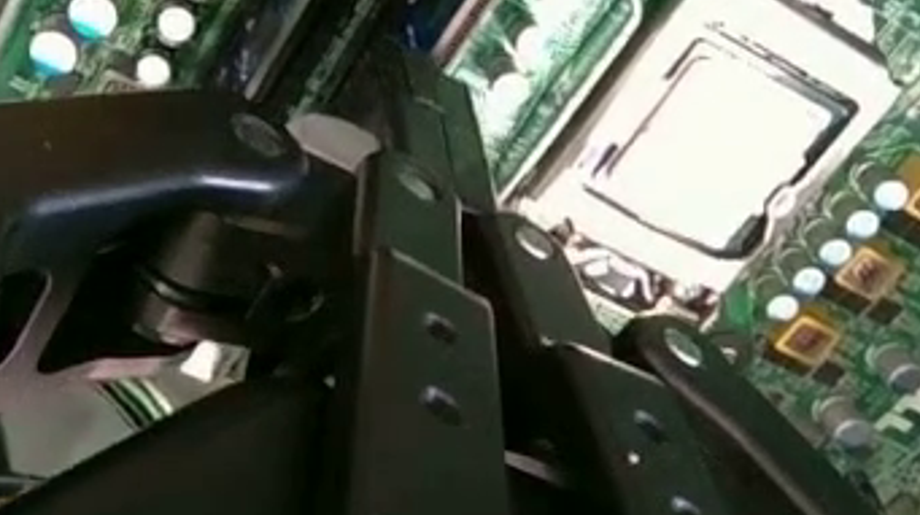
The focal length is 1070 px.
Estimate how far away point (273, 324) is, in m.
0.113
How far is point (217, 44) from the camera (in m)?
0.176
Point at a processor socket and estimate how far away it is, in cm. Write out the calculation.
Position in the image: (743, 95)
Opposite edges: (616, 255), (813, 8)
Span in the image = √((813 - 616)² + (255 - 8)²) = 316 px
True span ≈ 5.5 cm
Depth = focal length × true span / span in the image = 1070 × 5.5 / 316 = 18.6 cm
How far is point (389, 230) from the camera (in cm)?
11.3
